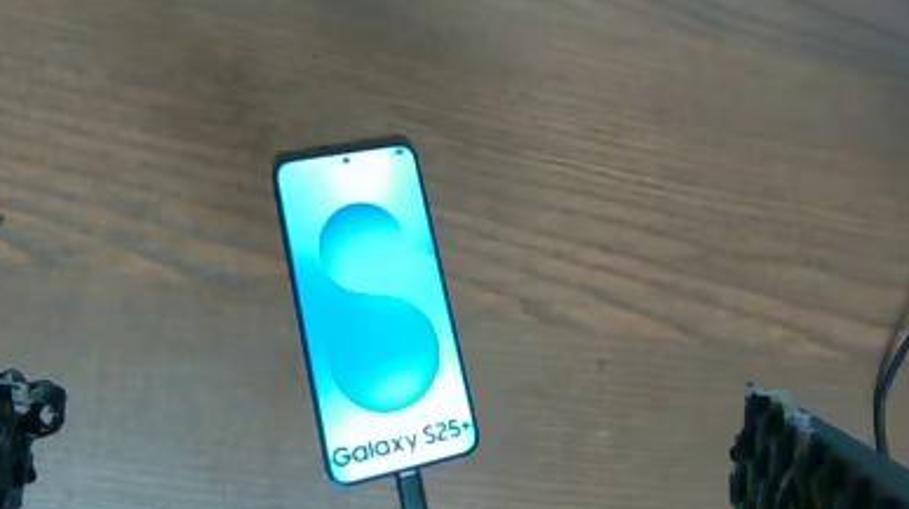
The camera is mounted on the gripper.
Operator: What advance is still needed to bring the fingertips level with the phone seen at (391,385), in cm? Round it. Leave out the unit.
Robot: 21
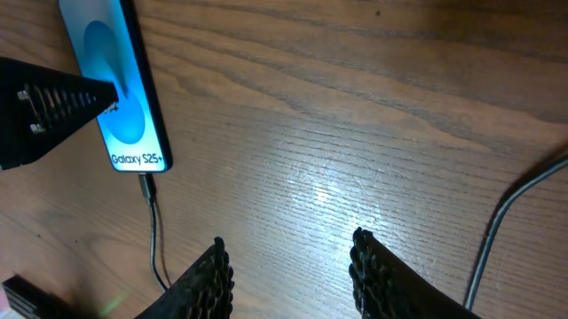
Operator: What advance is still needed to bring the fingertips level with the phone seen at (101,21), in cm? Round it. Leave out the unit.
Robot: 18
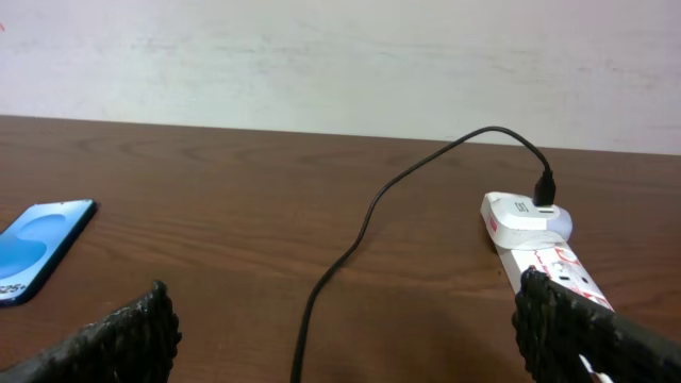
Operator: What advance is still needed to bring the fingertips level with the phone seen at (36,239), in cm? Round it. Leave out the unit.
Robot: 23
